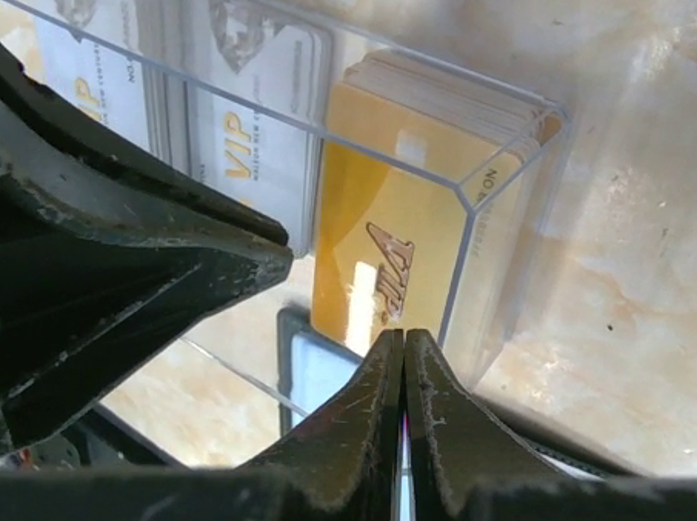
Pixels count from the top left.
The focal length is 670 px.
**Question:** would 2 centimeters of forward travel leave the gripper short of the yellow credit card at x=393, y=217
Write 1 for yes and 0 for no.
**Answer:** 1

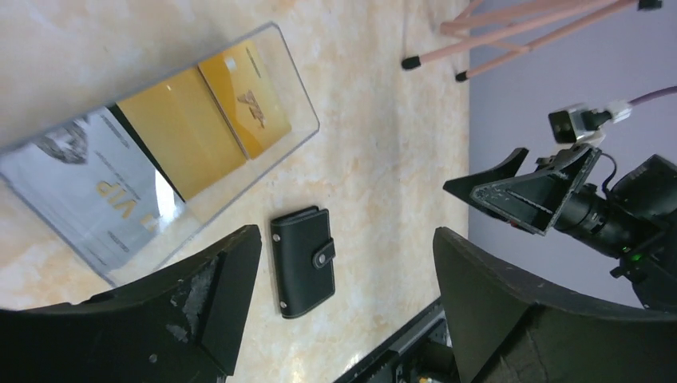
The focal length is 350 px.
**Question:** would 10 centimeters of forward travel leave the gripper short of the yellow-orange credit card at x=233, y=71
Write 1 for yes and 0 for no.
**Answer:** 1

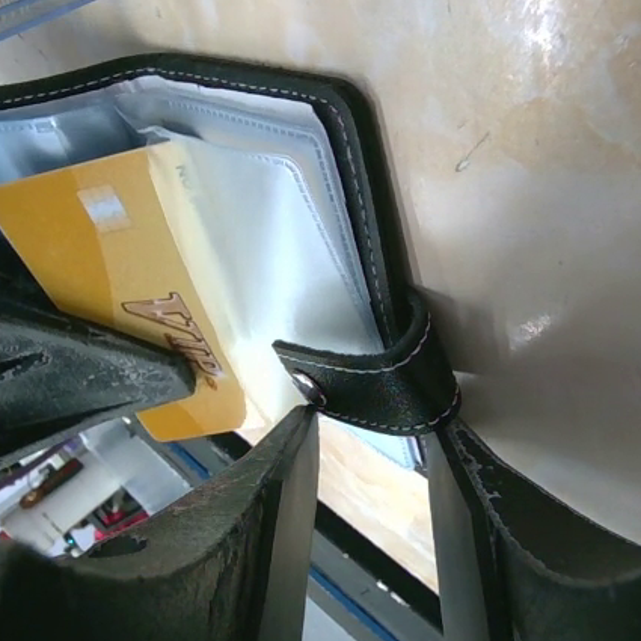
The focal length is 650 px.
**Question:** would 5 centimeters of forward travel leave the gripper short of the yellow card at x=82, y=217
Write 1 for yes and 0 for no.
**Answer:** 0

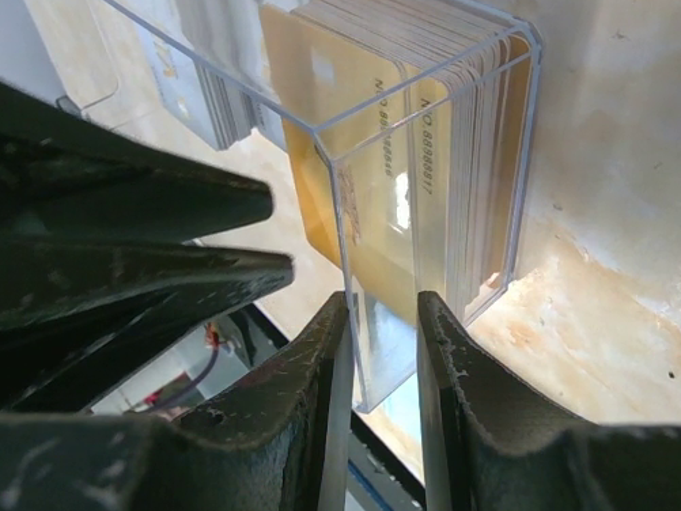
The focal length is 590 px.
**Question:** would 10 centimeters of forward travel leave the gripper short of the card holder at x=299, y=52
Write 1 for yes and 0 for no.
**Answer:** 0

